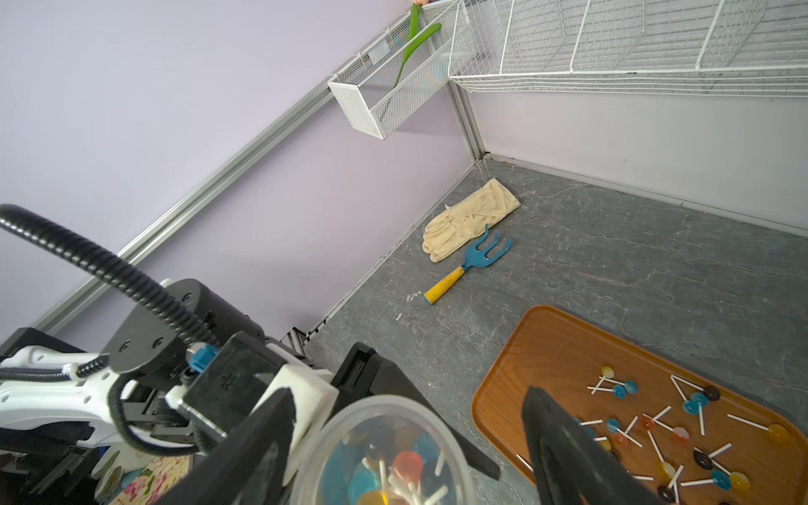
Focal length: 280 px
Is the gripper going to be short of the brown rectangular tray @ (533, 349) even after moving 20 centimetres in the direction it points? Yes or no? yes
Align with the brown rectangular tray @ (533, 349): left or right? Right, that's it.
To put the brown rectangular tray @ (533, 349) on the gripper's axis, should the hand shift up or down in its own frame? Move the gripper down.
